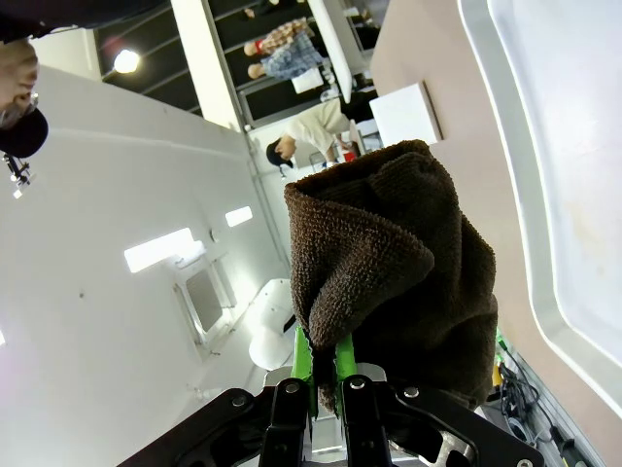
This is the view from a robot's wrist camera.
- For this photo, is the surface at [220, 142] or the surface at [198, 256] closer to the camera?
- The surface at [198, 256]
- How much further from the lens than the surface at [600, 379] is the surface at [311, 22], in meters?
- About 3.69 m
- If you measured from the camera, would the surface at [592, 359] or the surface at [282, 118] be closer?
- The surface at [592, 359]
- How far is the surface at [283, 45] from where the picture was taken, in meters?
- About 3.82 m
